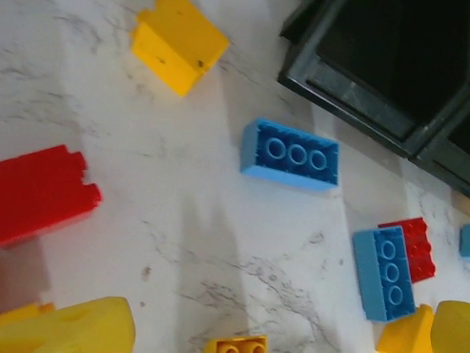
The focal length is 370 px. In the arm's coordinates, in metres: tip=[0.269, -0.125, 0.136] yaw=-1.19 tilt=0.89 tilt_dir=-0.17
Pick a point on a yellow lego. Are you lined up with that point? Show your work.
Yellow lego: pixel (177, 42)
Spot straight below the gripper: (155, 297)
Error right in the image ≈ -0.007 m, after correcting for the viewing angle (in raw pixels, the point is right of the landing spot)
Error up in the image ≈ 0.132 m
Image right, in the arm's axes = (cos(yaw), sin(yaw)) = (cos(-1.19), sin(-1.19)) = (0.372, -0.928)
Image up, in the arm's axes = (-sin(yaw), cos(yaw)) = (0.928, 0.372)
Move = error right × image right + error up × image up = -0.007 × (0.372, -0.928) + 0.132 × (0.928, 0.372) = (0.120, 0.056) m
Target = tip + move = (0.269, -0.125) + (0.120, 0.056) = (0.389, -0.069) m
Length of the move = √(0.120² + 0.056²) = 0.132 m
Lined up (within 0.02 m)? 0.132 ≥ 0.02, so no
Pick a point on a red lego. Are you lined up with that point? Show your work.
Red lego: pixel (415, 228)
Spot straight below the gripper: (155, 297)
Error right in the image ≈ 0.184 m
Error up in the image ≈ 0.050 m
Image right, in the arm's axes = (cos(yaw), sin(yaw)) = (cos(-1.19), sin(-1.19)) = (0.372, -0.928)
Image up, in the arm's axes = (-sin(yaw), cos(yaw)) = (0.928, 0.372)
Move = error right × image right + error up × image up = 0.184 × (0.372, -0.928) + 0.050 × (0.928, 0.372) = (0.115, -0.152) m
Target = tip + move = (0.269, -0.125) + (0.115, -0.152) = (0.384, -0.277) m
Length of the move = √(0.115² + (-0.152)²) = 0.191 m
Lined up (within 0.02 m)? 0.191 ≥ 0.02, so no
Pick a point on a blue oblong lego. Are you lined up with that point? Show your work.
Blue oblong lego: pixel (287, 155)
Spot straight below the gripper: (155, 297)
Error right in the image ≈ 0.068 m
Error up in the image ≈ 0.087 m
Image right, in the arm's axes = (cos(yaw), sin(yaw)) = (cos(-1.19), sin(-1.19)) = (0.372, -0.928)
Image up, in the arm's axes = (-sin(yaw), cos(yaw)) = (0.928, 0.372)
Move = error right × image right + error up × image up = 0.068 × (0.372, -0.928) + 0.087 × (0.928, 0.372) = (0.106, -0.031) m
Target = tip + move = (0.269, -0.125) + (0.106, -0.031) = (0.375, -0.156) m
Length of the move = √(0.106² + (-0.031)²) = 0.110 m
Lined up (within 0.02 m)? 0.110 ≥ 0.02, so no
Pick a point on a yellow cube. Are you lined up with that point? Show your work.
Yellow cube: pixel (404, 344)
Spot straight below the gripper: (155, 297)
Error right in the image ≈ 0.164 m
Error up in the image ≈ -0.032 m
Image right, in the arm's axes = (cos(yaw), sin(yaw)) = (cos(-1.19), sin(-1.19)) = (0.372, -0.928)
Image up, in the arm's axes = (-sin(yaw), cos(yaw)) = (0.928, 0.372)
Move = error right × image right + error up × image up = 0.164 × (0.372, -0.928) + (-0.032) × (0.928, 0.372) = (0.031, -0.164) m
Target = tip + move = (0.269, -0.125) + (0.031, -0.164) = (0.300, -0.289) m
Length of the move = √(0.031² + (-0.164)²) = 0.167 m
Lined up (within 0.02 m)? 0.167 ≥ 0.02, so no
